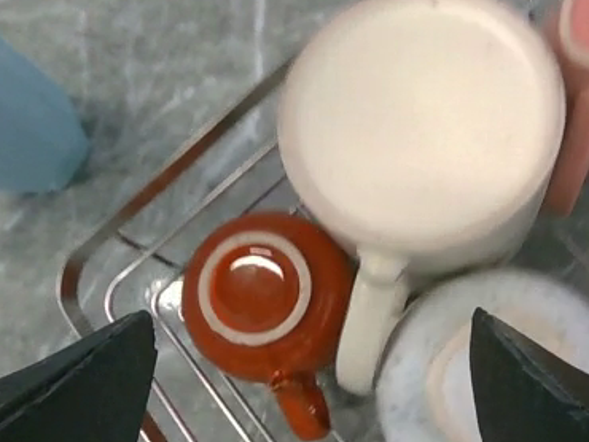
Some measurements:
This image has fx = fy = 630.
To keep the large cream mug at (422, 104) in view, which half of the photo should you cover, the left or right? Left.
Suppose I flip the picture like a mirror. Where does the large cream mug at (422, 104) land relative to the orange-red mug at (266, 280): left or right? Left.
